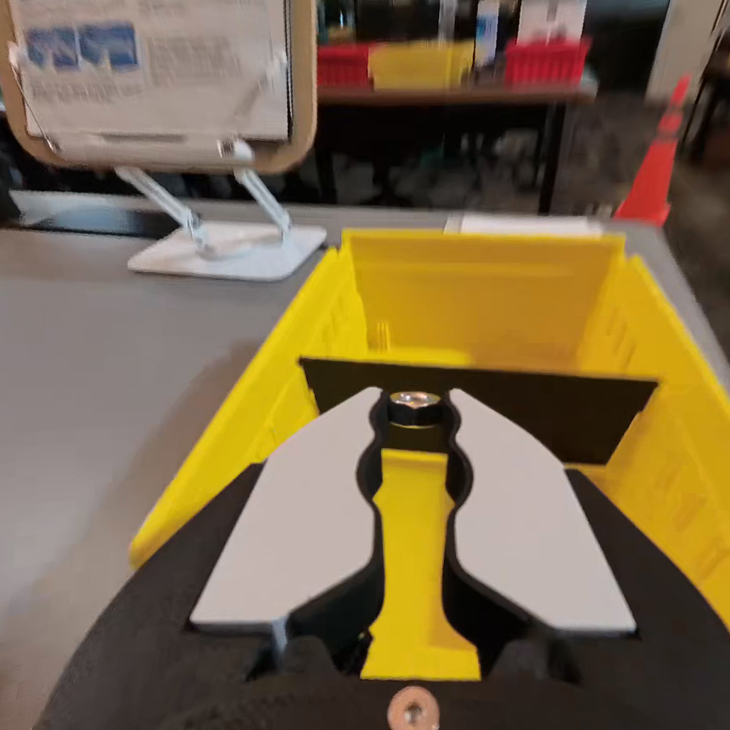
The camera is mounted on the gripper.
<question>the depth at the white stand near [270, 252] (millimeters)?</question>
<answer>610 mm</answer>
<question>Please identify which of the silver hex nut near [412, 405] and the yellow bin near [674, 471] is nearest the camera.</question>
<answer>the silver hex nut</answer>
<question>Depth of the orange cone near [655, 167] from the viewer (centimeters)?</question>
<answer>246 cm</answer>
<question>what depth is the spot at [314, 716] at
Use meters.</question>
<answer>0.05 m</answer>
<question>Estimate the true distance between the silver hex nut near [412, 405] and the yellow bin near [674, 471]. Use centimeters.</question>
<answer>15 cm</answer>
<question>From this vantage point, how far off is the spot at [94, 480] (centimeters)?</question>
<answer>31 cm</answer>
